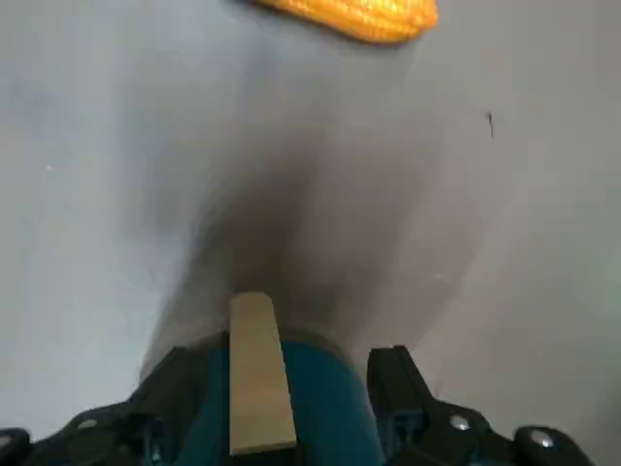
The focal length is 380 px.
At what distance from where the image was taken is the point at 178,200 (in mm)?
263

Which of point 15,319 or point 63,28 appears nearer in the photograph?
point 63,28

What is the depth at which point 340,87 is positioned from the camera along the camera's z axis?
25.1 centimetres

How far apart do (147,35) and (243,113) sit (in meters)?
0.07

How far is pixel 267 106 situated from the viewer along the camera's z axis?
24.7 centimetres

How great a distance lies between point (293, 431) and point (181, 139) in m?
0.19

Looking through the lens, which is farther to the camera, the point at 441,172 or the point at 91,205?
the point at 441,172

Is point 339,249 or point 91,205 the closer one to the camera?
point 91,205

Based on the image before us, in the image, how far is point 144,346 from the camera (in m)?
0.31

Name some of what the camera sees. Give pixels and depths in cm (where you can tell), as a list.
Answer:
- light wooden handle [257, 374]: 23.3 cm
- corn [354, 14]

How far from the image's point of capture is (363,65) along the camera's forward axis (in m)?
0.25

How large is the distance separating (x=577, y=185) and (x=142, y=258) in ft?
1.22

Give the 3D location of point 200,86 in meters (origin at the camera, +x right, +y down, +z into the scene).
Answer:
(-0.071, -0.094, 0.234)

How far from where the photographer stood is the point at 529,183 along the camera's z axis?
318 mm

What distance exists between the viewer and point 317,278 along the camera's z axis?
318mm

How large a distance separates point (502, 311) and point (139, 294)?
13.56 inches

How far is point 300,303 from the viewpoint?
1.073 feet

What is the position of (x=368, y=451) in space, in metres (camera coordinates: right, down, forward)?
(0.037, 0.147, 0.255)
